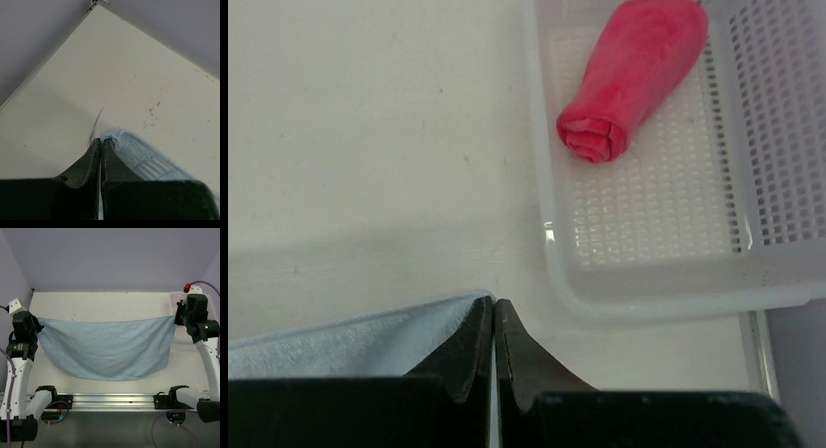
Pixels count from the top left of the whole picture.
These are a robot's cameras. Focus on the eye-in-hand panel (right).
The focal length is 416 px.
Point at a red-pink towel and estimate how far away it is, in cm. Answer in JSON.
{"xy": [632, 74], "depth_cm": 36.4}
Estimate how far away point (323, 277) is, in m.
0.431
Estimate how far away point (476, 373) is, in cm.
8.3
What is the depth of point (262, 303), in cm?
42.8
